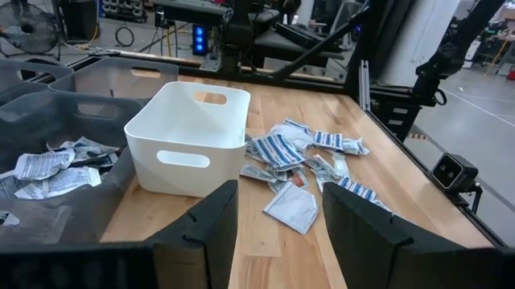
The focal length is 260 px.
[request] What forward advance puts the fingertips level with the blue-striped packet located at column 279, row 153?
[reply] 291 mm
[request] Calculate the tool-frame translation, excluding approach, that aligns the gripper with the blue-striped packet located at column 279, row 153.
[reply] 20 mm to the right and 97 mm down
